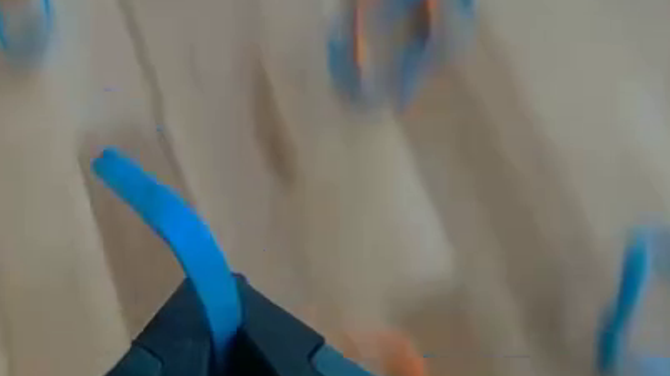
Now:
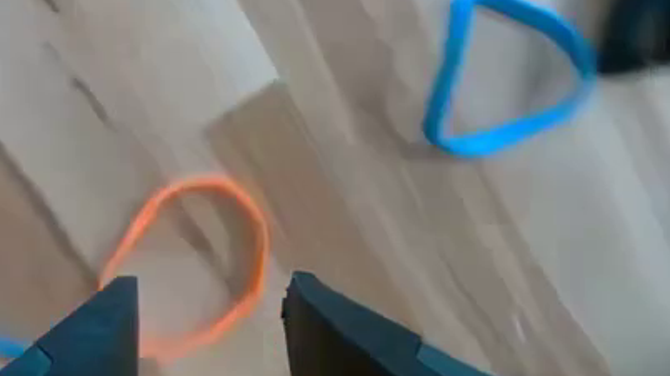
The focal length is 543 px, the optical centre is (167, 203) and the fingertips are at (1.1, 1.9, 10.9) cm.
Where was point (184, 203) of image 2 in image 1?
[355, 346]
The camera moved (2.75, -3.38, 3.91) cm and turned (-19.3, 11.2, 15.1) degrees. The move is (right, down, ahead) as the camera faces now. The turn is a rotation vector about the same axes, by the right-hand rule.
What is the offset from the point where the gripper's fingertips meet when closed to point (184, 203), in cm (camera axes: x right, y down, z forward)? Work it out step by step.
Match in image 1: (355, 346)
Lens distortion: small
Corrected for the turn = (355, 346) rotated by (19.3, -11.2, -15.1) degrees = (245, 122)
Shift in y = 122 - 203 = -81 px
Pixels from centre = 122 - 203 = -81 px
Depth = (focal length * move down - pixels from centre * move ahead) / shift = (543 * (-3.38) - (-81) * 3.91) / (-81) = (-1835.34 - (-316.71)) / (-81) = -1518.63 / (-81) = 18.7 cm
Right of the camera = (x - centre x) * depth / focal length = (184 - 167) * 18.7 / 543 = 0.6 cm
Down from the camera = (y - centre y) * depth / focal length = (203 - 203) * 18.7 / 543 = 0.0 cm
Offset = (right, down, depth) - fingertips = (0.6, 0.0, 18.7) - (1.1, 1.9, 10.9) = (-0.5, -1.9, 7.8) cm
Between the fingers? no
